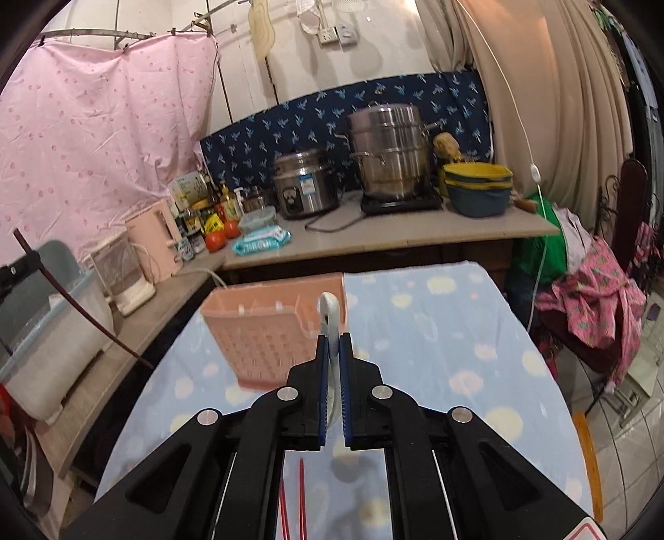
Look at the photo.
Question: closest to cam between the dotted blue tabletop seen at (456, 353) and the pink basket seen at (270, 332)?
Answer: the pink basket

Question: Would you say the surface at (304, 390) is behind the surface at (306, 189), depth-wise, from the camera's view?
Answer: nope

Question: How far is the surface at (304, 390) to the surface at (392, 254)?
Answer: 69.6 centimetres

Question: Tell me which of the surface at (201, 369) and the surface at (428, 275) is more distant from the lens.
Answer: the surface at (428, 275)

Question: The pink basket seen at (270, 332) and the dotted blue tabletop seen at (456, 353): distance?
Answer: 26.6 centimetres

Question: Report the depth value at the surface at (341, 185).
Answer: 121.1 centimetres

